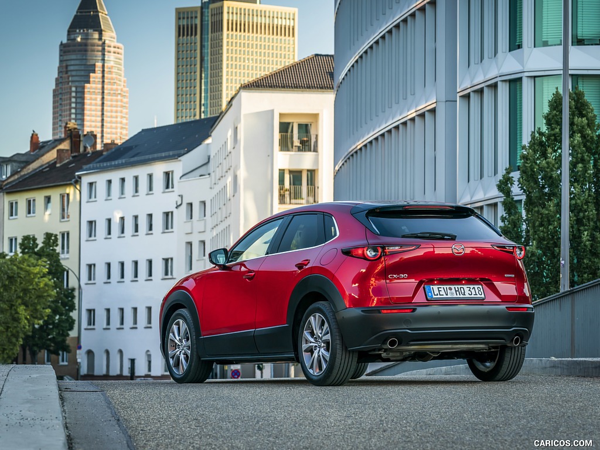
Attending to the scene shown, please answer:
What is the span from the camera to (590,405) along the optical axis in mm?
8508

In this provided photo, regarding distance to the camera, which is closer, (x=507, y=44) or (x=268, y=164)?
(x=507, y=44)

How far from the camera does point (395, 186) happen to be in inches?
1535

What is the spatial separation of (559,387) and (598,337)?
16.2 ft

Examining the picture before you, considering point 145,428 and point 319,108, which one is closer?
point 145,428

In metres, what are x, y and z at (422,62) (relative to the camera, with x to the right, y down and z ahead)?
(3.71, -4.92, 35.59)

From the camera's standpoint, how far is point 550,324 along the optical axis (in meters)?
17.5

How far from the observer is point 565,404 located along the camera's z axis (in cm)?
851

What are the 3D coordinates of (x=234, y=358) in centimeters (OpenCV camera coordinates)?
(-65, 132, 1159)

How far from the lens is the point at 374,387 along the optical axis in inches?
412

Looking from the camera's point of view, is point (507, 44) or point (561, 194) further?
point (507, 44)

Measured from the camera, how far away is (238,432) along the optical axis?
704 cm

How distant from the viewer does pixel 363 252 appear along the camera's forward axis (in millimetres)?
9844

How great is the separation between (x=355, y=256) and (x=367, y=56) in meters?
34.3

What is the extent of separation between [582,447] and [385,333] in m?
3.54

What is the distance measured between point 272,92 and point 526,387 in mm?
69909

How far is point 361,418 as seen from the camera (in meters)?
7.65

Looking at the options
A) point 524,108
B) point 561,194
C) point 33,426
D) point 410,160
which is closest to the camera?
point 33,426

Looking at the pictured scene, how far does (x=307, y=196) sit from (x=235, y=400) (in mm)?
69210

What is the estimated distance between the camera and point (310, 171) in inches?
3093

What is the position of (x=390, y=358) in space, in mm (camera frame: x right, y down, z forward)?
(796, 1177, 10312)

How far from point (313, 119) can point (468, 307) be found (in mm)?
70081

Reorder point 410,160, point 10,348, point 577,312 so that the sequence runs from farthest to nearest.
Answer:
point 10,348 → point 410,160 → point 577,312
